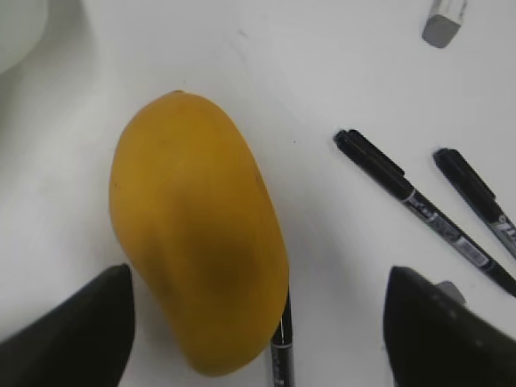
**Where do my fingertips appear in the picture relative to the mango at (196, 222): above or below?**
The fingertips appear below the mango at (196, 222) in the picture.

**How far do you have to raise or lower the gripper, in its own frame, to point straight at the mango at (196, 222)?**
That's 4 millimetres up, gripper frame.

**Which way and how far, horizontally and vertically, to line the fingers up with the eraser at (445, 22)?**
101 millimetres to the right and 67 millimetres up, roughly.

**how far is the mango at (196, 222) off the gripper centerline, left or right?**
Probably 21 millimetres to the left.

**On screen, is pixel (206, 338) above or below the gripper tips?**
In the photo, pixel (206, 338) is below the gripper tips.

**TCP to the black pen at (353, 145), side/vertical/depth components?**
Shift 51 millimetres to the right, 9 millimetres up and 114 millimetres forward.

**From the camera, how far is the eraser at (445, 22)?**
Approximately 233 millimetres.

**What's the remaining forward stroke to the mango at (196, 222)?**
The mango at (196, 222): 36 millimetres.

